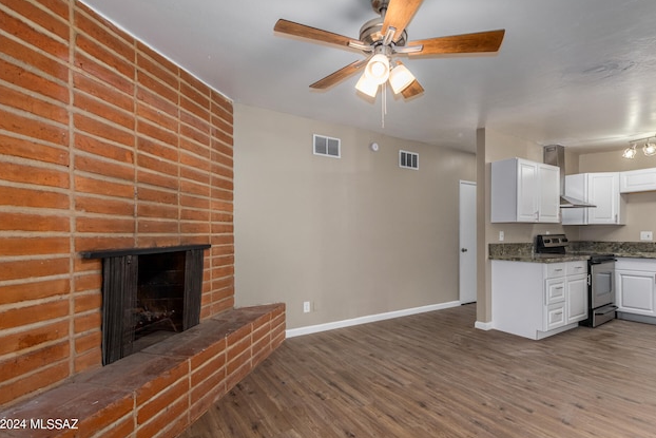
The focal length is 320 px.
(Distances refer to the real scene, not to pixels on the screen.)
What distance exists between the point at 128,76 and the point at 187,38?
1.49 feet

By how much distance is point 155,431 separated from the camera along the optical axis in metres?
1.76

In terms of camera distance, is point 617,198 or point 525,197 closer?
point 525,197

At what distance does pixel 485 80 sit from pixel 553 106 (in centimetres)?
110

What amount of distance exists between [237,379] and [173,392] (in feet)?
2.48

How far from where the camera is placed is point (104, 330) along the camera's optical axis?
1.86 m

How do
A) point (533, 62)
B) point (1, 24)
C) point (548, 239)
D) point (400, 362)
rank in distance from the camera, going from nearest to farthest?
1. point (1, 24)
2. point (533, 62)
3. point (400, 362)
4. point (548, 239)

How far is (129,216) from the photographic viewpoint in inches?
80.9

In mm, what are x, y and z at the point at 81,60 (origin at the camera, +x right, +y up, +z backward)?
(-1359, 873, -1771)

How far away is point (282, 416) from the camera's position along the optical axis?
214cm

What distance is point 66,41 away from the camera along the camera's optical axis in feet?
5.55

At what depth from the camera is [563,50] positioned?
225 cm

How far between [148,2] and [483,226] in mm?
3913

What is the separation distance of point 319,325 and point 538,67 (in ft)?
10.7

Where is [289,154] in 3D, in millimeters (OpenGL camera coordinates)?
(-438, 732, -3667)

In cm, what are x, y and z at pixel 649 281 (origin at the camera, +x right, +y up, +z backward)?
(421, -81, -425)

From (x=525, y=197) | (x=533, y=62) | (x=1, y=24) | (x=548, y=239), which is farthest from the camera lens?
(x=548, y=239)

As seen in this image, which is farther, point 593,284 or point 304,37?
point 593,284

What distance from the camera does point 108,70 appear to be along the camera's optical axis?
1.93 m

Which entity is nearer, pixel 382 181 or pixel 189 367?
pixel 189 367

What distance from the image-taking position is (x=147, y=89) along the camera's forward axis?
2220mm

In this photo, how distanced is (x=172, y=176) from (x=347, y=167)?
86.5 inches

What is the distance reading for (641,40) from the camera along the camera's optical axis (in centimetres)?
212
